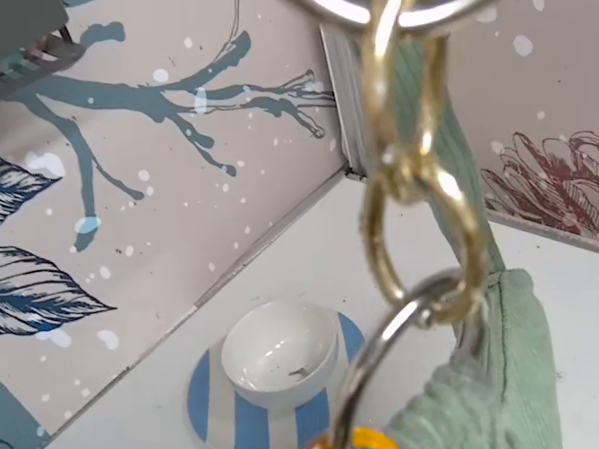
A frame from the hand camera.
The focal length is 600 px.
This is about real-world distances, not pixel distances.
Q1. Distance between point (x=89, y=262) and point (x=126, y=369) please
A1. 0.138 m

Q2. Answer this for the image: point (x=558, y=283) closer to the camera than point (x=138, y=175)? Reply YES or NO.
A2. YES

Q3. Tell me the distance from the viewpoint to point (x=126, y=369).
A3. 0.783 m

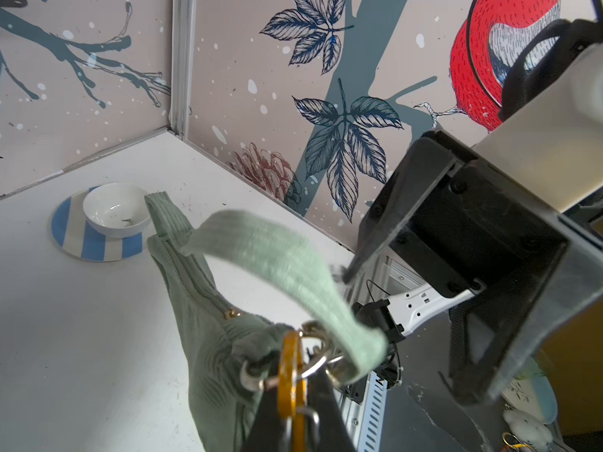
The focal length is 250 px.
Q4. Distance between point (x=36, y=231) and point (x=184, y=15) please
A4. 0.583 m

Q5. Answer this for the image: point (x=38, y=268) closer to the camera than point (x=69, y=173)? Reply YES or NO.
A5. YES

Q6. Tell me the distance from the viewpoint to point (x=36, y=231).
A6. 0.484 m

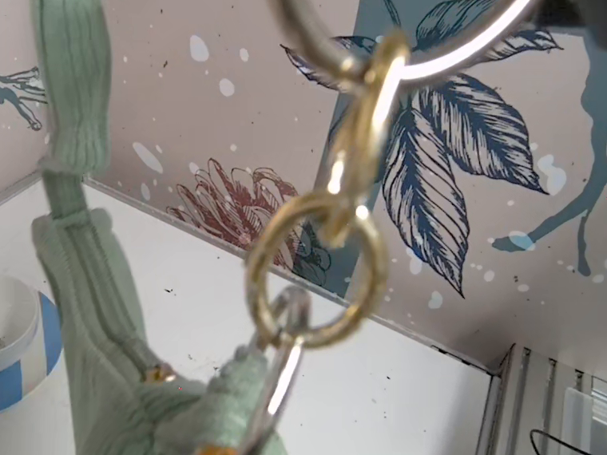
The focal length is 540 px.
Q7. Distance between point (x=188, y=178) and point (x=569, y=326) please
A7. 0.545 m

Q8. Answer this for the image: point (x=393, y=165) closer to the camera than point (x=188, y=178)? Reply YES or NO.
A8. YES

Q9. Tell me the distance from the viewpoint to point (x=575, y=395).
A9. 0.727 m

